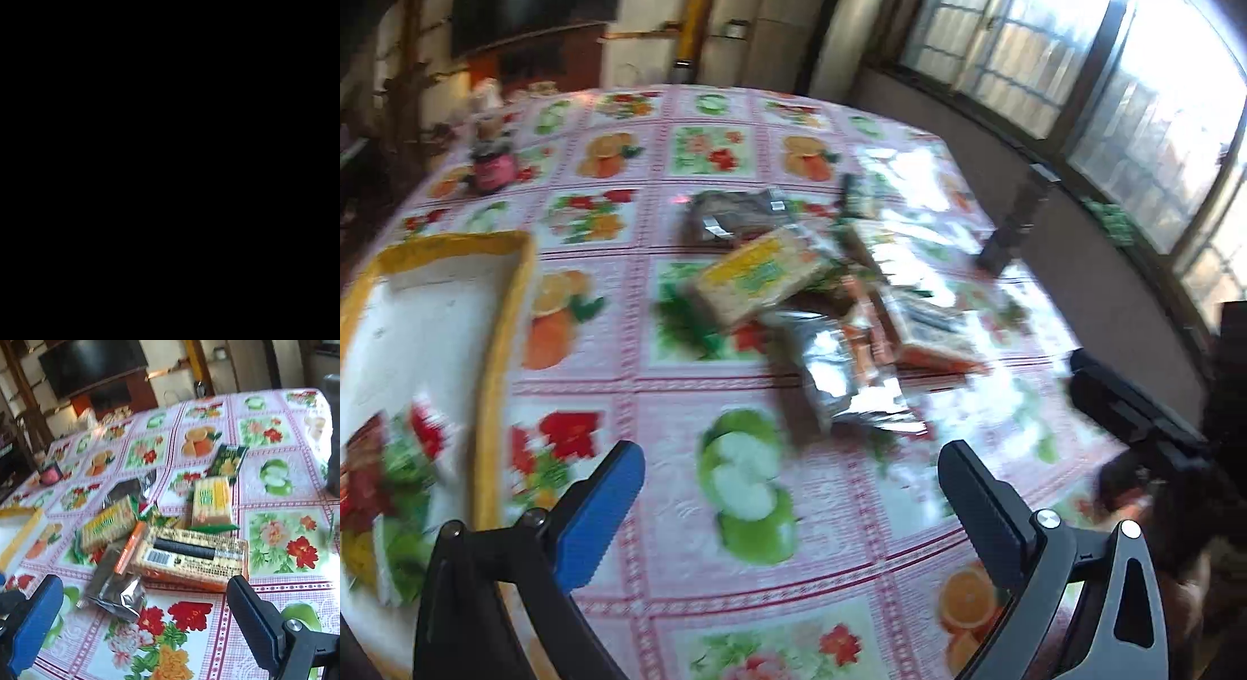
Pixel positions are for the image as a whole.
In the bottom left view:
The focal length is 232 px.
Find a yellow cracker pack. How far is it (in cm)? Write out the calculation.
Location: (108, 524)
Endpoints: (79, 546), (137, 508)
Size in pixels = √((137 - 79)² + (546 - 508)²) = 69 px
True size ≈ 9.1 cm
Distance = focal length · true size / size in pixels = 232 · 9.1 / 69 = 30.6 cm
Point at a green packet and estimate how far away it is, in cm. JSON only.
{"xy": [228, 461], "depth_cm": 34.5}
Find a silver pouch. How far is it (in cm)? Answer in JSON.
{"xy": [115, 590], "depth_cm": 21.3}
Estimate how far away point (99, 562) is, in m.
0.29
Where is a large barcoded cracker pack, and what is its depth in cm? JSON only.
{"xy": [194, 558], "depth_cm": 20.6}
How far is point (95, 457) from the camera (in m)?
0.57
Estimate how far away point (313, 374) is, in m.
1.24
